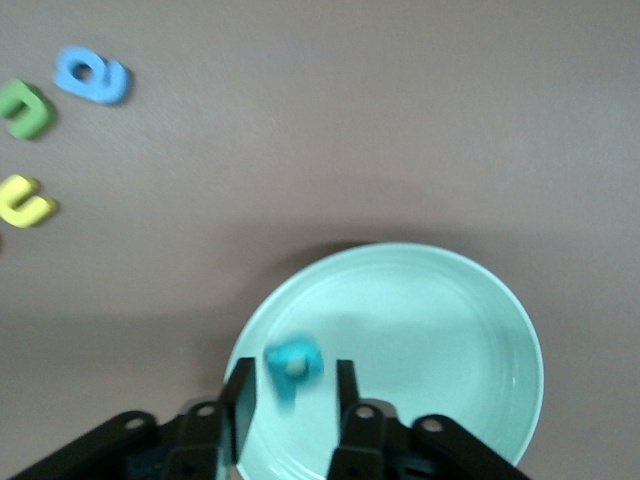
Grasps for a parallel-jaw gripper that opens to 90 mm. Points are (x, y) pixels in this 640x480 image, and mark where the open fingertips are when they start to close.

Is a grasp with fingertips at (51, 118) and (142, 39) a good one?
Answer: No

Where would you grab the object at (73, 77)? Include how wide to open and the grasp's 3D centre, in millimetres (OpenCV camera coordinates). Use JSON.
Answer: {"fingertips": [[84, 119], [110, 38]], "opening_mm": 46, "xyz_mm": [-123, -89, 210]}

